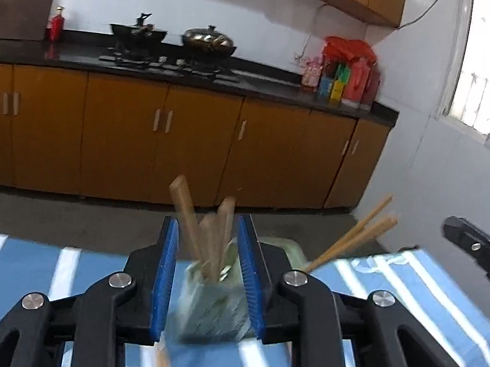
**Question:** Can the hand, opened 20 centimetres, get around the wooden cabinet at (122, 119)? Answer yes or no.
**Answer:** No.

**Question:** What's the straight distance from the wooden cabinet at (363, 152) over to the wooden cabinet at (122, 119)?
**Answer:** About 156.4 centimetres.

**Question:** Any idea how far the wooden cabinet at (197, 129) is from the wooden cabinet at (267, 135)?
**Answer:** About 39.6 centimetres.

